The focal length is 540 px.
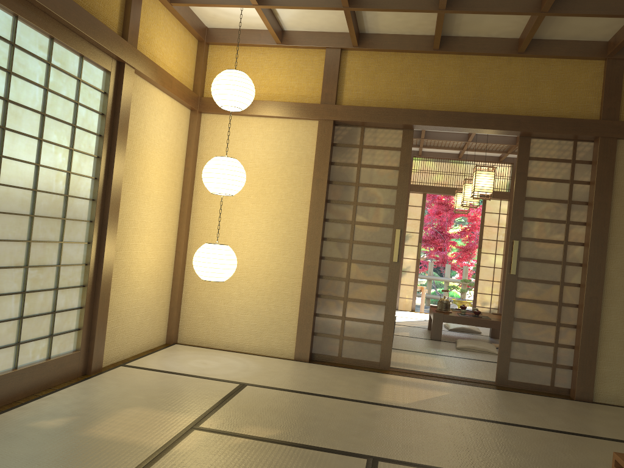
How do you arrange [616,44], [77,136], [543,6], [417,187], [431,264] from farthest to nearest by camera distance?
[431,264] → [417,187] → [616,44] → [543,6] → [77,136]

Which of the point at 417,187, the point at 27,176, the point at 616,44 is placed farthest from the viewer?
the point at 417,187

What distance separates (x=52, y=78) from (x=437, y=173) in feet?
25.9

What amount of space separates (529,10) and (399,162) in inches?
65.1

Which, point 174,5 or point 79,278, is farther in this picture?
point 174,5

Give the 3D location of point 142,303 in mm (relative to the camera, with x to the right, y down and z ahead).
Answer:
(-1436, 590, 4572)

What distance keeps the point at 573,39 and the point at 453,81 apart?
3.38 feet

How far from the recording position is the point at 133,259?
4.35m

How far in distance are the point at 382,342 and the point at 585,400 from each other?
174cm

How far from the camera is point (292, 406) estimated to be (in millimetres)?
3535

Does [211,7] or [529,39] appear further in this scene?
[211,7]

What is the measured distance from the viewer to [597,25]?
14.1 feet

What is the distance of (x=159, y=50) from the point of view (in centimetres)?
444

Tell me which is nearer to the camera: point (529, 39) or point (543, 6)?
point (543, 6)

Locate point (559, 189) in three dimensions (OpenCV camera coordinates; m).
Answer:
(2.19, -0.39, 4.78)

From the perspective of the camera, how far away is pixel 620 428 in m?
3.82

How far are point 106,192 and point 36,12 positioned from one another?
126cm

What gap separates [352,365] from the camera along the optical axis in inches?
197

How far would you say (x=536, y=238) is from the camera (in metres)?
4.79

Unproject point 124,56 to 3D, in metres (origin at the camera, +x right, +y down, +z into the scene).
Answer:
(-1.32, -1.25, 3.80)

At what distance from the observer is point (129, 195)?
13.8ft

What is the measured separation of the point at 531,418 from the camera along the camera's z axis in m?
3.82

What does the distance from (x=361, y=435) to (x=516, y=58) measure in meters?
3.50
